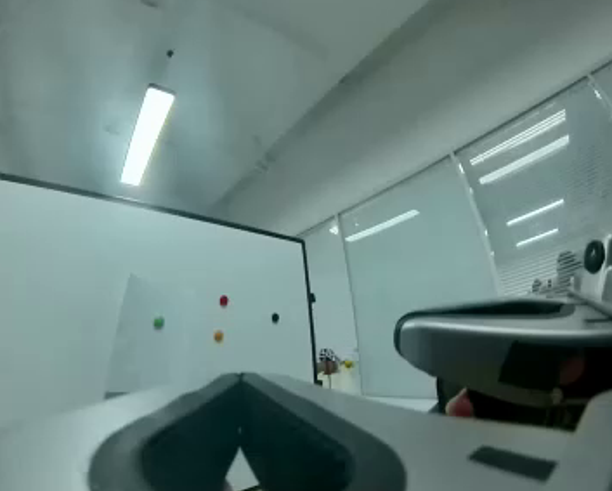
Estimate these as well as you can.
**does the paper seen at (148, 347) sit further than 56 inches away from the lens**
no

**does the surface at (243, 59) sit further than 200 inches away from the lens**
no

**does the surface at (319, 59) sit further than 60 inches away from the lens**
yes

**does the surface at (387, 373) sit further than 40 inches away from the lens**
yes

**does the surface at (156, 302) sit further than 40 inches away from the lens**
no

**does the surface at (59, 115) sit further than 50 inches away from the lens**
yes

